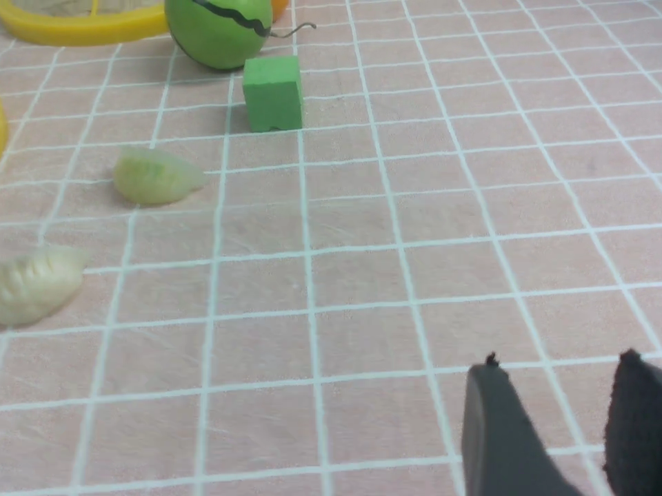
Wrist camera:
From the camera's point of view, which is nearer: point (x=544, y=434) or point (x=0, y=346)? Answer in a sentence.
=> The nearer one is point (x=544, y=434).
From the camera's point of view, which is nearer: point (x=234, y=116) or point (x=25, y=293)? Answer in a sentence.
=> The nearer one is point (x=25, y=293).
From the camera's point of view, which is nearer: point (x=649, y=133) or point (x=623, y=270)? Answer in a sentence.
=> The nearer one is point (x=623, y=270).
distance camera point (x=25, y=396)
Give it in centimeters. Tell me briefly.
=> Roughly 26.4 centimeters from the viewpoint.
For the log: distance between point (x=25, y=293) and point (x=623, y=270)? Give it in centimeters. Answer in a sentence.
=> My estimate is 27.7 centimeters.
